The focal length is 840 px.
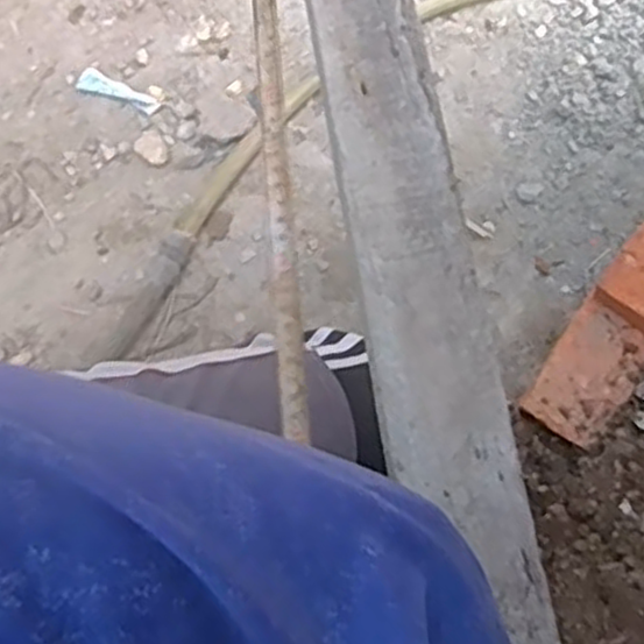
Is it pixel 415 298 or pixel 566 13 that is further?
pixel 566 13

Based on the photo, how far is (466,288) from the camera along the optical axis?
1.329 ft

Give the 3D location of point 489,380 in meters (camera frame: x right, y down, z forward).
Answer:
(0.080, 0.027, 0.395)

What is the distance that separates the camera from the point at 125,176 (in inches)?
35.66

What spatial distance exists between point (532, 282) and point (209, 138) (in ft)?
1.238

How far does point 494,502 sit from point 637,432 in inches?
15.36

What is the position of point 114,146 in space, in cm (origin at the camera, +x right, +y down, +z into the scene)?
(-22.2, -19.1, 91.7)

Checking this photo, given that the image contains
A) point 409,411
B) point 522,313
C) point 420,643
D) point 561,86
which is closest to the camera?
point 420,643

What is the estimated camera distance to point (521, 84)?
909mm

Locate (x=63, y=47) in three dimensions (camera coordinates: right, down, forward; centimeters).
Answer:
(-28.8, -30.9, 94.6)

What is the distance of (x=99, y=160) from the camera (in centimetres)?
91.2

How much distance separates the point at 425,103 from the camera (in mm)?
426

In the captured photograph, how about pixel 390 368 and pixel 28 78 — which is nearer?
pixel 390 368

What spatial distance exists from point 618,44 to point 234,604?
90.2cm

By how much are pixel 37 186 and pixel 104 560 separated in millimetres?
825

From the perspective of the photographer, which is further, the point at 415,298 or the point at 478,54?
the point at 478,54

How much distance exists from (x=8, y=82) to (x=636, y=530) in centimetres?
78.3

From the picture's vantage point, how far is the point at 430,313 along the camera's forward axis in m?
0.403

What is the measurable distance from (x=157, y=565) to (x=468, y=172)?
2.563 ft

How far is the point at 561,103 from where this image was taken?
88.9 centimetres

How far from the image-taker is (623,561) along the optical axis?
670 millimetres

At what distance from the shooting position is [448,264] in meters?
0.408

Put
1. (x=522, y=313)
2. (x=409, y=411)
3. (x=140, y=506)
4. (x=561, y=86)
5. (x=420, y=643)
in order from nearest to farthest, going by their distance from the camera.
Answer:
(x=140, y=506)
(x=420, y=643)
(x=409, y=411)
(x=522, y=313)
(x=561, y=86)
